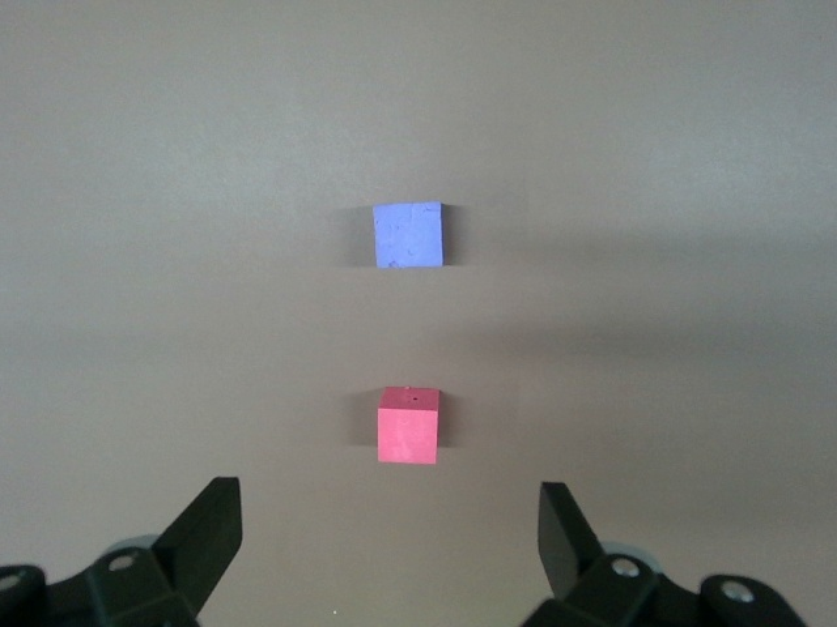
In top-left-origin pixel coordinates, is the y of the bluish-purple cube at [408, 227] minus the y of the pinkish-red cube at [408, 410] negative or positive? negative
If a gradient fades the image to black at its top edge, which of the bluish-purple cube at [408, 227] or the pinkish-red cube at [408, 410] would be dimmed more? the bluish-purple cube
